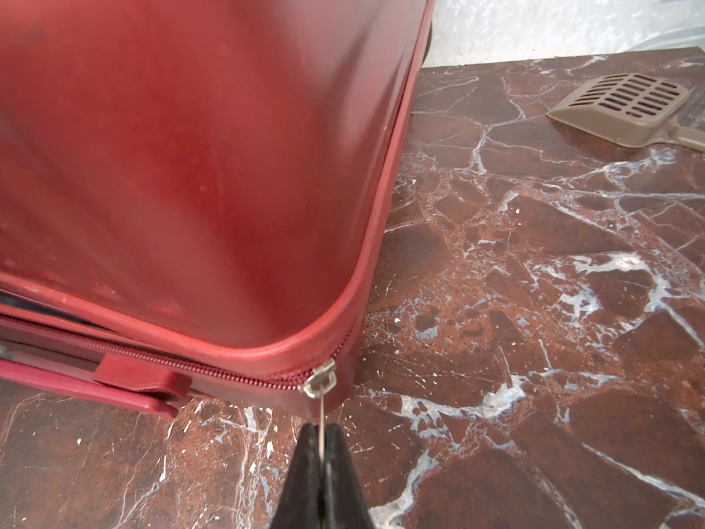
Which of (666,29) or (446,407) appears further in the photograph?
(666,29)

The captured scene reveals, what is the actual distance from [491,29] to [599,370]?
0.437 meters

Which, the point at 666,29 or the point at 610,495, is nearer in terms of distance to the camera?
the point at 610,495

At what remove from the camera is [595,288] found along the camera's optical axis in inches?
10.14

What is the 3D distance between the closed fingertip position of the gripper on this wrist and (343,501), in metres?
0.032

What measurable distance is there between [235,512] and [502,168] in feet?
1.221

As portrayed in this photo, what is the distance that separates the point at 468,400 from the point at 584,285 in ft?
0.435

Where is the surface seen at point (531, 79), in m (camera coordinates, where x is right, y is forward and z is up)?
(0.232, 0.425, 0.228)

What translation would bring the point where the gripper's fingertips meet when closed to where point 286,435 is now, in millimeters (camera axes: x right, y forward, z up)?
(-37, 112, -62)

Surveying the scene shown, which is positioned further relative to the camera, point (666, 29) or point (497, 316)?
point (666, 29)

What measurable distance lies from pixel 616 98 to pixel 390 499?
16.60 inches

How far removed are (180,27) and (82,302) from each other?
7.5 cm

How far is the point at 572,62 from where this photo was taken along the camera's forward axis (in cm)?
43.6

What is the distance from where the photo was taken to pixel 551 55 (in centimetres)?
45.4

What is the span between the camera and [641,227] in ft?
0.940

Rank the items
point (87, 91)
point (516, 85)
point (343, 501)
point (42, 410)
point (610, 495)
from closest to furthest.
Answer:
point (87, 91) < point (343, 501) < point (610, 495) < point (42, 410) < point (516, 85)

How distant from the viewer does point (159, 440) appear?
206 mm

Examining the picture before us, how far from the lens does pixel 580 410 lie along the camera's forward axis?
211 millimetres

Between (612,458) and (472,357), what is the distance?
3.45 inches

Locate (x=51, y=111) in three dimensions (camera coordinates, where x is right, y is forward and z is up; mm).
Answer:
(-44, 38, 21)

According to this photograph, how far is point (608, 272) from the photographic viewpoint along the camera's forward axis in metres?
0.265

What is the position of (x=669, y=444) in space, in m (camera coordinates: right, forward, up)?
(0.187, 0.200, -0.100)

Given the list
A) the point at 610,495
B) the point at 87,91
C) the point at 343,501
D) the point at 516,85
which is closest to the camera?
the point at 87,91

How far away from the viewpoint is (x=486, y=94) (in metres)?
0.416

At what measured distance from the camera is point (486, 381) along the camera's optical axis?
22.2cm

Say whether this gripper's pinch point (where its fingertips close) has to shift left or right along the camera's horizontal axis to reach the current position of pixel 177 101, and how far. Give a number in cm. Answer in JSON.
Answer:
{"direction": "left", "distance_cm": 1.6}

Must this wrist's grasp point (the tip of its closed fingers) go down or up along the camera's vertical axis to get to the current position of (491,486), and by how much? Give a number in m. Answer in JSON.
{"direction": "down", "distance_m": 0.073}
